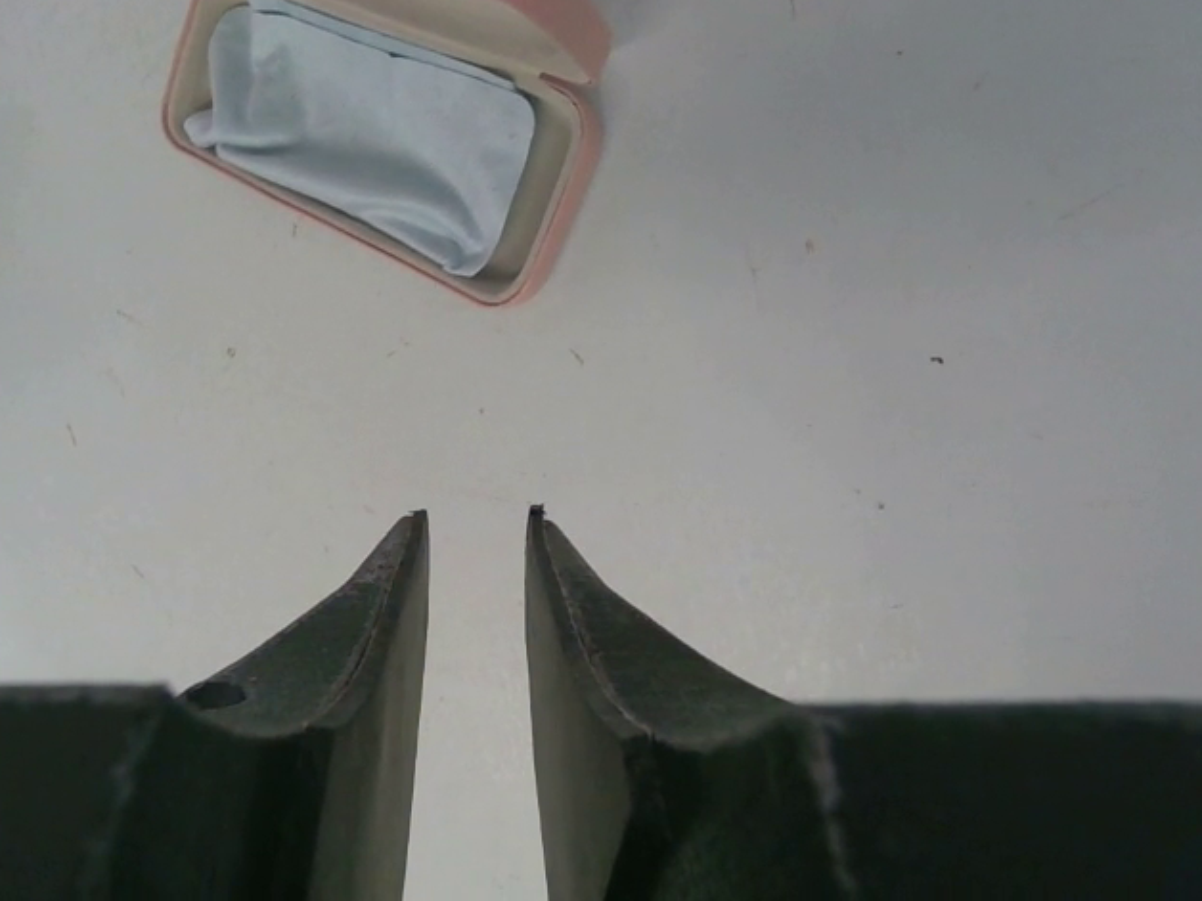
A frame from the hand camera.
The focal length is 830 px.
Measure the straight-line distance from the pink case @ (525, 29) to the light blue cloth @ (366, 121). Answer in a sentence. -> Going straight from the pink case @ (525, 29) to the light blue cloth @ (366, 121) covers 82 mm.
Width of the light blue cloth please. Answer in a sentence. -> The light blue cloth is approximately 56 mm in width.
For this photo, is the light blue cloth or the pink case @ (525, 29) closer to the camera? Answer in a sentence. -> Of the light blue cloth and the pink case @ (525, 29), nearest the camera position is the pink case.
